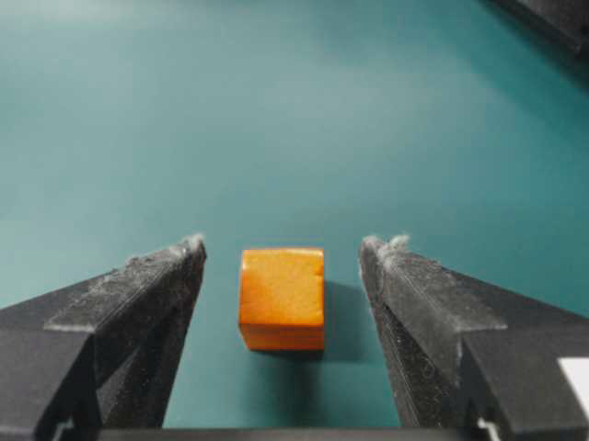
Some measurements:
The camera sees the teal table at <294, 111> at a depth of 0.23 m.
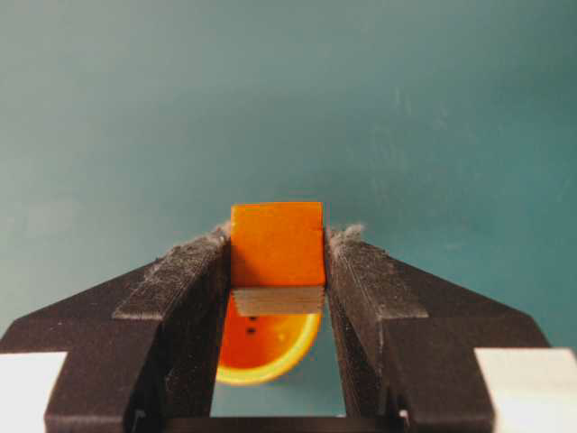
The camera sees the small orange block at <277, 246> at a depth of 0.14 m.
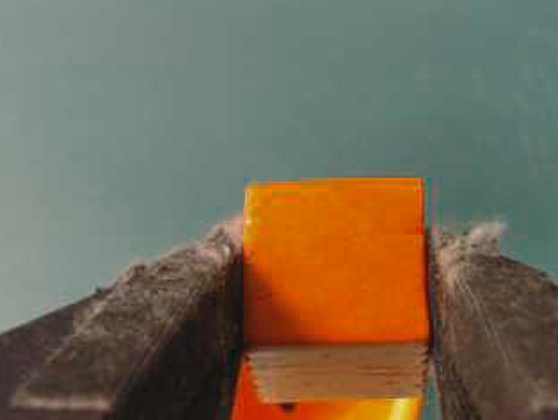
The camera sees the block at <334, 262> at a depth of 0.14 m.
